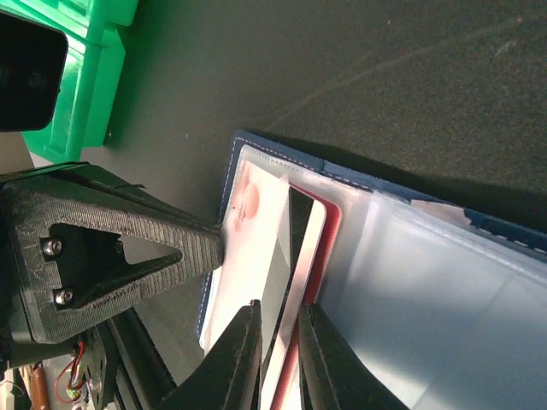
Prompt: which way to nudge the arm for the green bin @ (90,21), left or right
A. right B. left
Response: B

Prompt: For the green bin, give the up-or-down offset from the gripper's boresight in the wrist image.
A. down 86 mm B. up 86 mm
Response: B

Prompt: Estimate the camera's range to the green bin.
A. 109 mm B. 214 mm
Response: B

